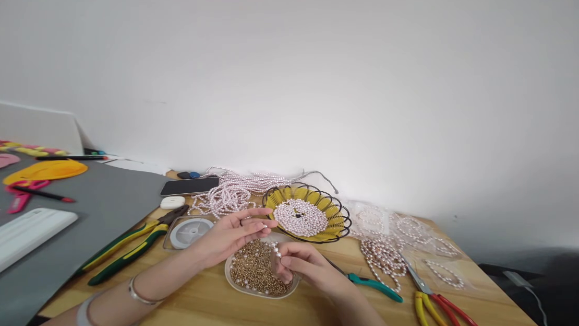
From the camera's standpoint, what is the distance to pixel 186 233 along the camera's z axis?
0.992 ft

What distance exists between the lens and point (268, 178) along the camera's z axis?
473 millimetres

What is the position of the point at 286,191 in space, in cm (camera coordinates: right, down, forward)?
(-1.0, 11.0, 47.5)

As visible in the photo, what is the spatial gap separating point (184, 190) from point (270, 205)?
79.0cm

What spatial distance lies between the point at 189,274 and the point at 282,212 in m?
0.242

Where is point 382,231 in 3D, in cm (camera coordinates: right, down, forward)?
(23.6, 23.7, 44.7)

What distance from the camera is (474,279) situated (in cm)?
40.1

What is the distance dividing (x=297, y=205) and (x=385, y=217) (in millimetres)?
257

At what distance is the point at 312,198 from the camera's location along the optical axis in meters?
0.484

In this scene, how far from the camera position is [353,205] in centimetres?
51.9

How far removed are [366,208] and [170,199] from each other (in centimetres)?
54.1

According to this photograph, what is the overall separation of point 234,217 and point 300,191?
0.254 m

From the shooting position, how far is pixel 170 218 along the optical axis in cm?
32.4

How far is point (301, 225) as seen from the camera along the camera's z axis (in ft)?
1.278

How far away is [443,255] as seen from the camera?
0.440 metres

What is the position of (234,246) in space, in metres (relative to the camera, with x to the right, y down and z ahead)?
(-0.091, 0.181, 0.253)

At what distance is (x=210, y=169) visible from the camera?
1.649 ft
